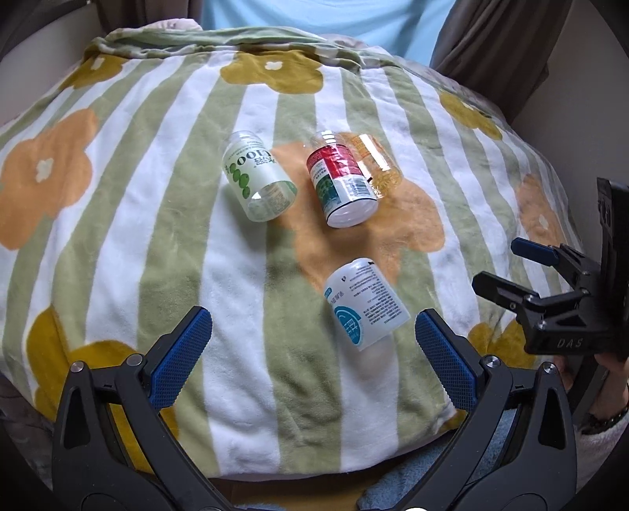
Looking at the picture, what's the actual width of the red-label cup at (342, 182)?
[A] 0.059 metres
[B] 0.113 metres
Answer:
A
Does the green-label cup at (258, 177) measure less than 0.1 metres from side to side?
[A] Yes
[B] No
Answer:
A
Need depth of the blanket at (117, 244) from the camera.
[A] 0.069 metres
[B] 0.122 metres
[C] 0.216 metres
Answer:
C
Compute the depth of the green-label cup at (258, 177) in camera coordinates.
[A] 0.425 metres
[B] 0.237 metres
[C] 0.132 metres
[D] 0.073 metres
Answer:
B
